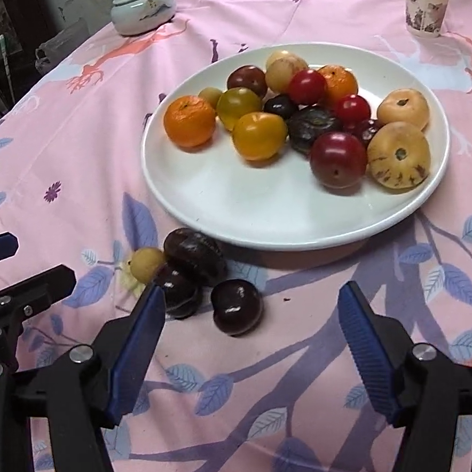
In image coordinates where y increases downward, which object has the smaller y value: the glossy dark plum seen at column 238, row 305 or the red fruit seen at column 339, row 158? Return JSON. -> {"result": "the red fruit"}
In a copy of this image mirrored left-to-right, is the small yellow fruit seen at column 146, row 259 to the right or left of the glossy dark plum? Return JSON. -> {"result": "right"}
Is it untrue that the small yellow fruit seen at column 146, row 259 is not left of the glossy dark plum? Return JSON. -> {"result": "yes"}
If the hand sits mid-frame, which side of it, right or left, has more room to spare because of the speckled tan fruit seen at column 398, row 150? Return JSON. -> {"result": "left"}
